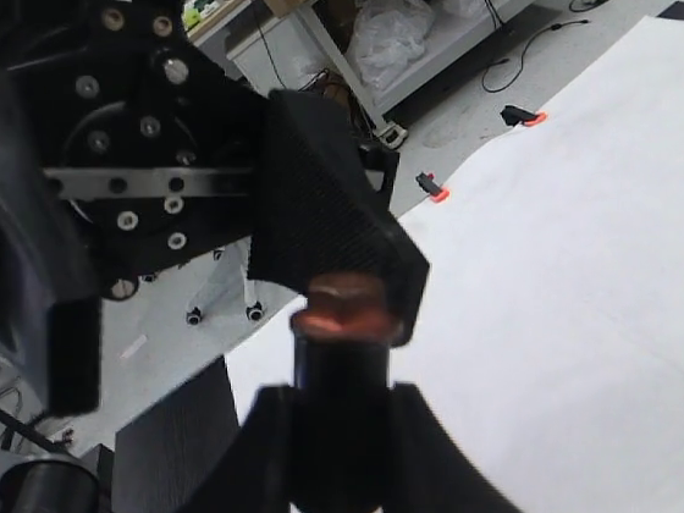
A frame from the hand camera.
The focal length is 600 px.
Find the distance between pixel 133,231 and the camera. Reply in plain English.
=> From the lens, pixel 133,231 is about 16.5 cm away.
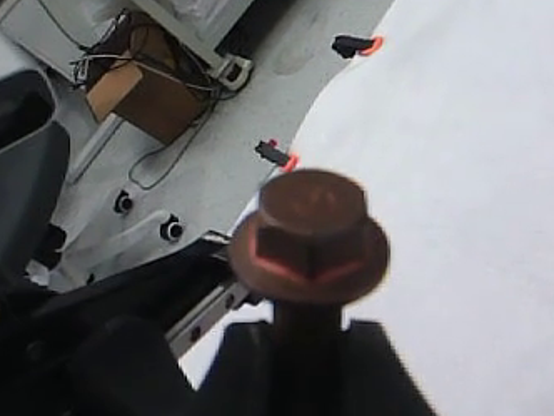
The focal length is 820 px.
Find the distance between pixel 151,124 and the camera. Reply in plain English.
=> From the lens, pixel 151,124 is about 240.4 cm away.
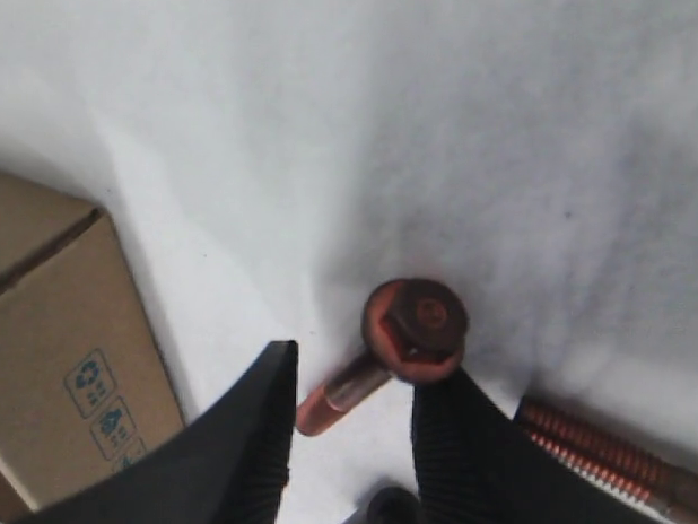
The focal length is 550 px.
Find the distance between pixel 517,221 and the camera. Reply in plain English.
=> From the lens, pixel 517,221 is about 9.2 cm away.
